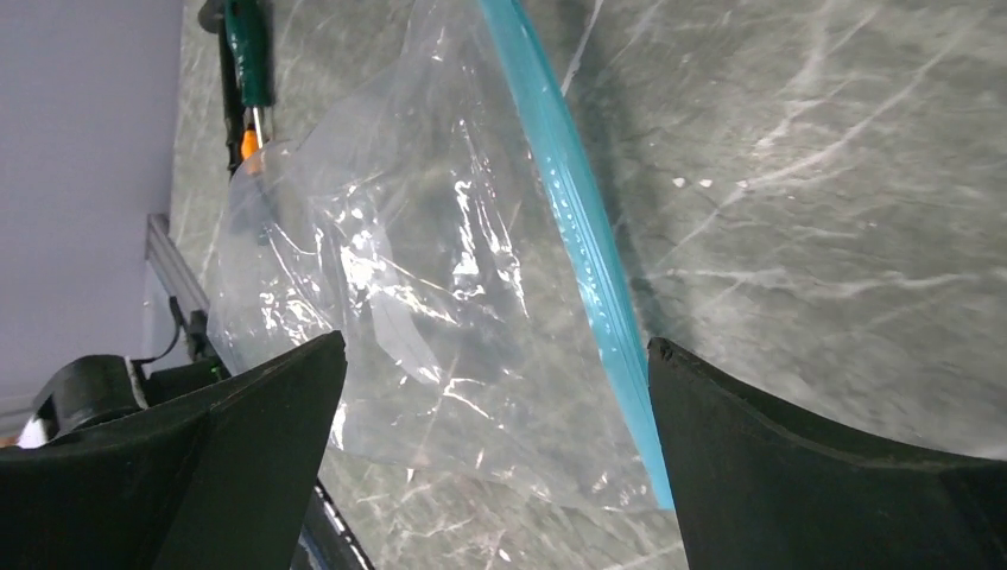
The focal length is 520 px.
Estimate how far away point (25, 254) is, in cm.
61.8
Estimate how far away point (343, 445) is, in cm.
39.9
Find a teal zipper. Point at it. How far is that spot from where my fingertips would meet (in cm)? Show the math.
Where the fingertips would meet: at (492, 347), depth ≈ 14.9 cm
Teal zipper: at (553, 139), depth ≈ 20.0 cm
Forward = object depth - fingertip depth = 20.0 - 14.9 = 5.1 cm
Right of the fingertips ≈ 2.2 cm
Down from the fingertips ≈ -7.4 cm
Straight-line distance = √(forward² + right² + down²) = √(5.1² + 2.2² + (-7.4)²) = 9.3 cm
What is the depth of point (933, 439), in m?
0.156
